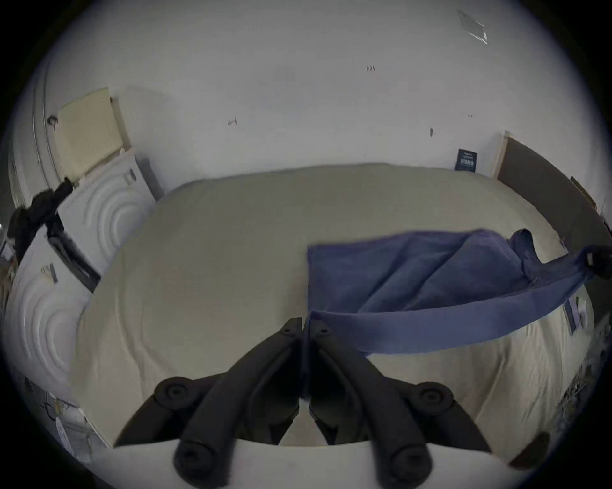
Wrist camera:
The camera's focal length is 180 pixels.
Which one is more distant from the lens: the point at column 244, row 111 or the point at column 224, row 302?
The point at column 244, row 111
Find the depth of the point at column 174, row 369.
20.5 centimetres
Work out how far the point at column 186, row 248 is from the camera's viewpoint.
42.6 centimetres
